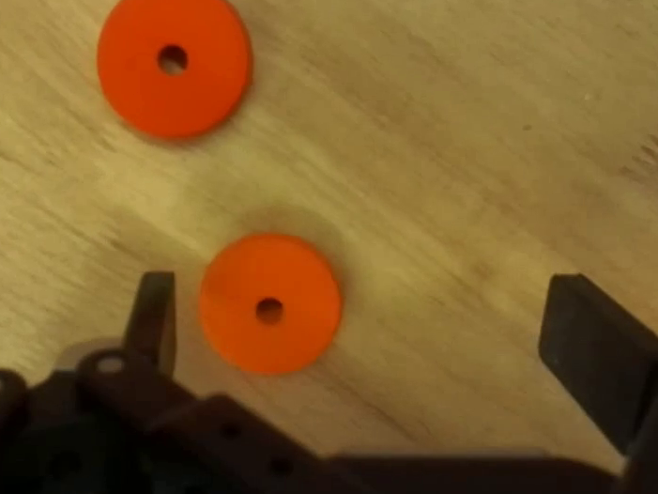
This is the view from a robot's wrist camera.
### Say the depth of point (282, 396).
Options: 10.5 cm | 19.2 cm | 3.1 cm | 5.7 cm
19.2 cm

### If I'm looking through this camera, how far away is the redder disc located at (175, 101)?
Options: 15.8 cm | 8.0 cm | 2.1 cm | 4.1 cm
15.8 cm

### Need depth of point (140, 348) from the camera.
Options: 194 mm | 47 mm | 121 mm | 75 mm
121 mm

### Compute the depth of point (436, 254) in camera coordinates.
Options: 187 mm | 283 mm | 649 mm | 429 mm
187 mm

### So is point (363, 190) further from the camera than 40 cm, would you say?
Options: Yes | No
No

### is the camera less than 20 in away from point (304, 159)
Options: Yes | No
Yes

